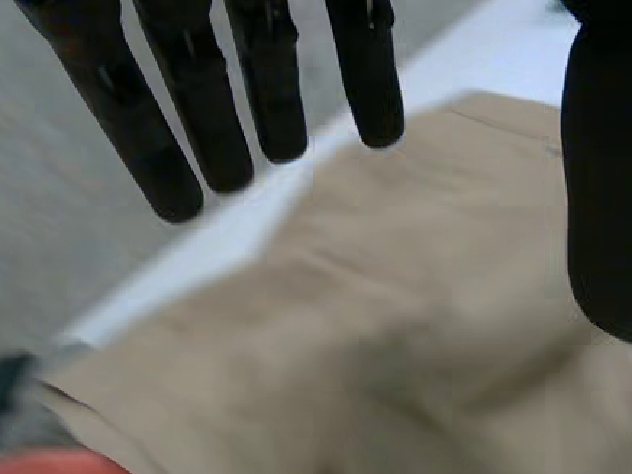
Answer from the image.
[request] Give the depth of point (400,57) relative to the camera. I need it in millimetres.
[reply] 813 millimetres
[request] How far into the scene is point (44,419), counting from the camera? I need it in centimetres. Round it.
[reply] 41 centimetres
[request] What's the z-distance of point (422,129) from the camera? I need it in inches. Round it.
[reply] 23 inches
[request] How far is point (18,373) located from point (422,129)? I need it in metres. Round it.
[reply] 0.43 metres
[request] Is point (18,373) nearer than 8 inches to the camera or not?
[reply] no
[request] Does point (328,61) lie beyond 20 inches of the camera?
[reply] yes
